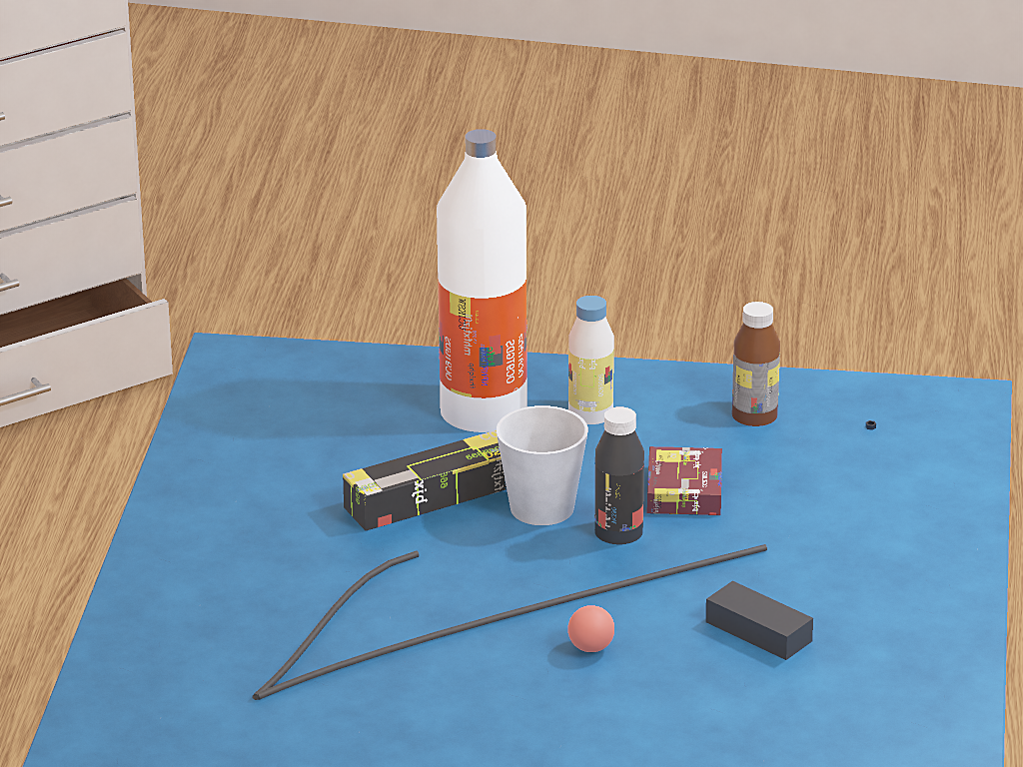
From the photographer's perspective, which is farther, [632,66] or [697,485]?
[632,66]

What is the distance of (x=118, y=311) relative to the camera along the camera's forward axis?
5.465 m

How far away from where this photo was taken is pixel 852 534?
11.705 feet

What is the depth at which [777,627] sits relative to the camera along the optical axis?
3.389 m

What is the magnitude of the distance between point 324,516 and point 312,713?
0.322 metres

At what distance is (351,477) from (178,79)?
8.968ft

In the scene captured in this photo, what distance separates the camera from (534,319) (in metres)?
5.527

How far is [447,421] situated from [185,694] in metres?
0.520

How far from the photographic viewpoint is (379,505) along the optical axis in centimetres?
357.1

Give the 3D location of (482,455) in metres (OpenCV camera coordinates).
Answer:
(-0.029, 0.071, 3.618)

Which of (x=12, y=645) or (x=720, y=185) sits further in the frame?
(x=720, y=185)

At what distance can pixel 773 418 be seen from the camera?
12.285 feet

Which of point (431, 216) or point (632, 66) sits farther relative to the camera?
point (632, 66)

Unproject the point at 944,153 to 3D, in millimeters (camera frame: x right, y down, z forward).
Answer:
(696, -370, 5976)

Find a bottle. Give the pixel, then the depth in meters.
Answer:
(590, 361), 3.705 meters

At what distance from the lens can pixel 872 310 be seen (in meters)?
5.544

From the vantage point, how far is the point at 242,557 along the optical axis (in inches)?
139.36

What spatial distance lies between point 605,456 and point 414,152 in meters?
2.529
